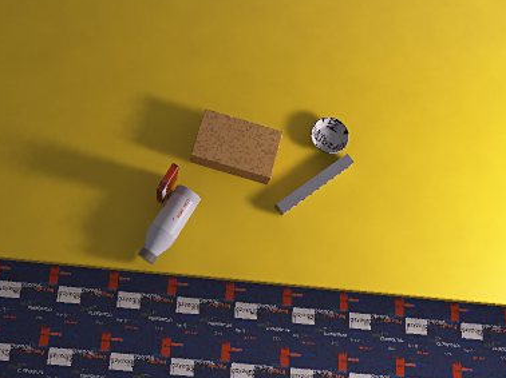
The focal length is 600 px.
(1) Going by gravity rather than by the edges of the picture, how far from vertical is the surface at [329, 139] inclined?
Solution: 89°.
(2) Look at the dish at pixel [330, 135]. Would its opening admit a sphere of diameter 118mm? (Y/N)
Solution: N.
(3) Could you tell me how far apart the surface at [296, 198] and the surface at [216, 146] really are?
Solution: 161mm.
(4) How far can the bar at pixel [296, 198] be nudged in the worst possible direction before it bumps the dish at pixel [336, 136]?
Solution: 9mm.
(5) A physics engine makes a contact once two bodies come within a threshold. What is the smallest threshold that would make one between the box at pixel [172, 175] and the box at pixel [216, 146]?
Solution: 39mm.
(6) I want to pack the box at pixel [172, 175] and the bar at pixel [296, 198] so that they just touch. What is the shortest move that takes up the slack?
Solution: 171mm.
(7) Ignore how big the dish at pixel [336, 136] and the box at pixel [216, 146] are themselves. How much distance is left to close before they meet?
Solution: 54mm.
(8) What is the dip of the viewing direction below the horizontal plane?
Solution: 72°.
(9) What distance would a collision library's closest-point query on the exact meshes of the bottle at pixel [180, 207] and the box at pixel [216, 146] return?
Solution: 53mm.
